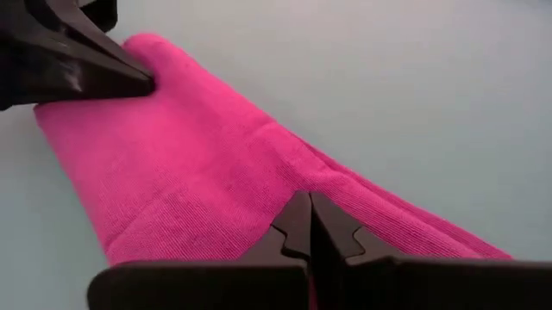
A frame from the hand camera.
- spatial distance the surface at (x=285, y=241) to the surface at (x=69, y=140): 6 inches
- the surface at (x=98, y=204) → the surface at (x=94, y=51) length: 3 inches
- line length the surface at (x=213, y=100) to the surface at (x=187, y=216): 3 inches
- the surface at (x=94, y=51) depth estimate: 6 inches
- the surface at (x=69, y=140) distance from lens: 6 inches
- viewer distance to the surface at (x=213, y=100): 6 inches
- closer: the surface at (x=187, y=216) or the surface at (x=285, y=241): the surface at (x=285, y=241)
